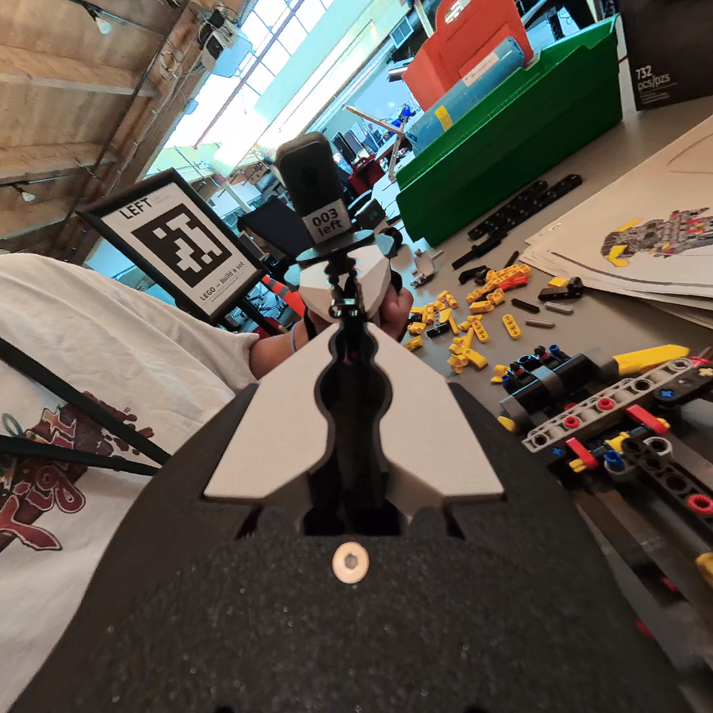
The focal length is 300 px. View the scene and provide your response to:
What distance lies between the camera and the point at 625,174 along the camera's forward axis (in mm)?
293

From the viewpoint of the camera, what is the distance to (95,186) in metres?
4.673

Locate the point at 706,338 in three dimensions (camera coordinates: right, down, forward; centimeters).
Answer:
(18.5, -1.0, 15.8)

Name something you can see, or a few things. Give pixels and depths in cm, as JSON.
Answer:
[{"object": "green bin", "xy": [501, 154], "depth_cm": 39.4}]

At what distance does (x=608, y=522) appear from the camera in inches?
4.90

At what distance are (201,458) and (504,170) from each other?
1.633ft

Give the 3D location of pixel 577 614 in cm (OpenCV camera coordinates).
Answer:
(3.2, 3.8, 4.4)

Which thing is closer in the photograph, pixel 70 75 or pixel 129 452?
pixel 129 452

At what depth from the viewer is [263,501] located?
6.3 cm

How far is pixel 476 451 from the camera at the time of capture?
0.240ft

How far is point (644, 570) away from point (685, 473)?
0.042 meters

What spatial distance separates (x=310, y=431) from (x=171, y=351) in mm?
353

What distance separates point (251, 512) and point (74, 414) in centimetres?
28.3

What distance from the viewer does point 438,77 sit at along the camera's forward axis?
1054 millimetres

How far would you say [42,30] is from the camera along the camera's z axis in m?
2.799

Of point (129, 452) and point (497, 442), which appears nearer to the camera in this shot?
point (497, 442)

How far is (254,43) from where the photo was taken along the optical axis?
180.30 inches

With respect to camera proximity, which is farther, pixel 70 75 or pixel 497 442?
pixel 70 75
